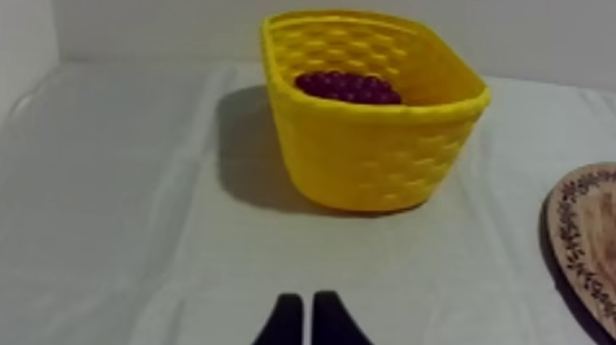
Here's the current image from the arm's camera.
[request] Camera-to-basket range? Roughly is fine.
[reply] 376 millimeters
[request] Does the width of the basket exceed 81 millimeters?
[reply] yes
